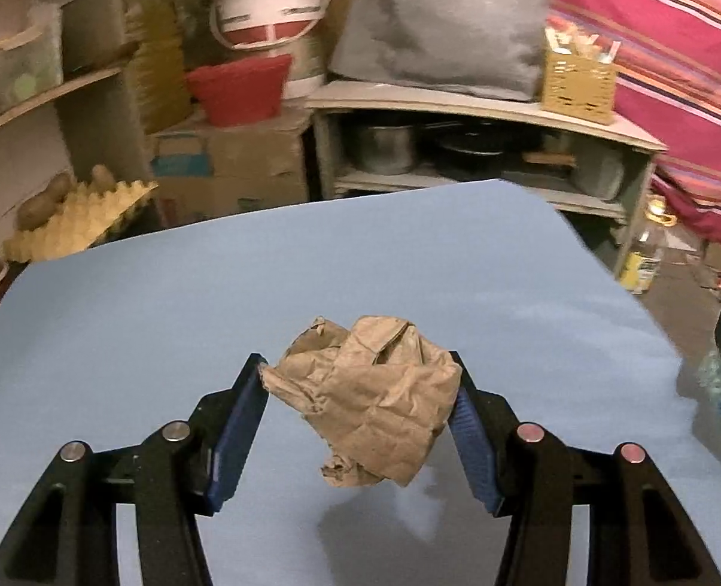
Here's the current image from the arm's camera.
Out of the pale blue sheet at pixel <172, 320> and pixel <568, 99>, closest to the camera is the pale blue sheet at pixel <172, 320>.
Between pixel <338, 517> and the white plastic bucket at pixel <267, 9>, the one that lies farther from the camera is the white plastic bucket at pixel <267, 9>.
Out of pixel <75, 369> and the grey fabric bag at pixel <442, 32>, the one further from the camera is the grey fabric bag at pixel <442, 32>.
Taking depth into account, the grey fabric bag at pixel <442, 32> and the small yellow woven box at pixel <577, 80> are 11.5 inches apart.
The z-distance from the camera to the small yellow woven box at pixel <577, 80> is 21.5 inches.
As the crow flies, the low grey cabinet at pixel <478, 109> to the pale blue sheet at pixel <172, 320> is 23.9 inches.
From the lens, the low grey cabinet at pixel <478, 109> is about 23.5 inches away.
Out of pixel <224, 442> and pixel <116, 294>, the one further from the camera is pixel <116, 294>.
